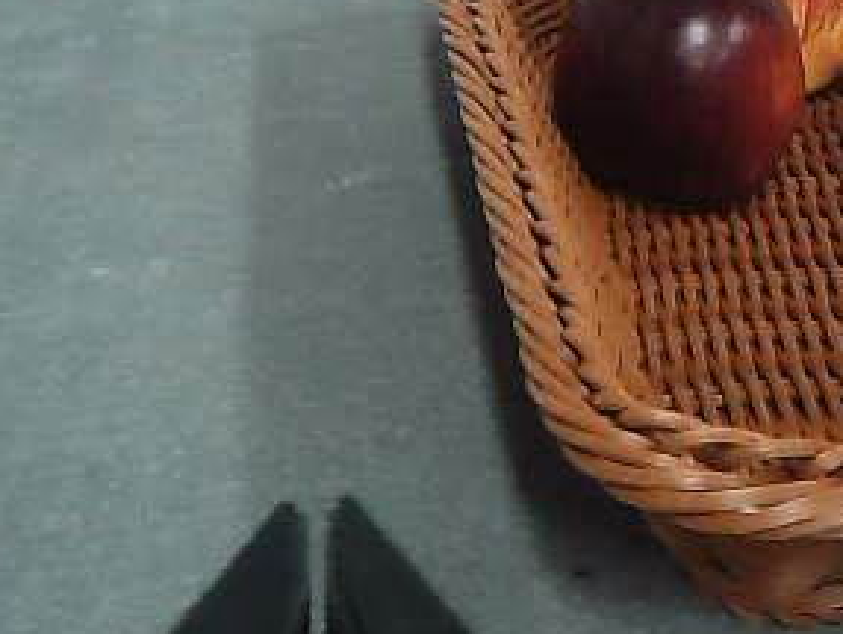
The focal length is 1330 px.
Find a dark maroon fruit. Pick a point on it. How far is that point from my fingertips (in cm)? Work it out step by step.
Where the fingertips would meet: pixel (330, 541), depth ≈ 12.3 cm
Dark maroon fruit: pixel (682, 48), depth ≈ 32.7 cm
Forward = object depth - fingertip depth = 32.7 - 12.3 = 20.4 cm
Right of the fingertips ≈ 8.7 cm
Down from the fingertips ≈ -7.2 cm
Distance = √(forward² + right² + down²) = √(20.4² + 8.7² + (-7.2)²) = 23.3 cm
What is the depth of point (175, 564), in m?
0.278
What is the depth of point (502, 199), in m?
0.278
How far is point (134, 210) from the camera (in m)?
0.396
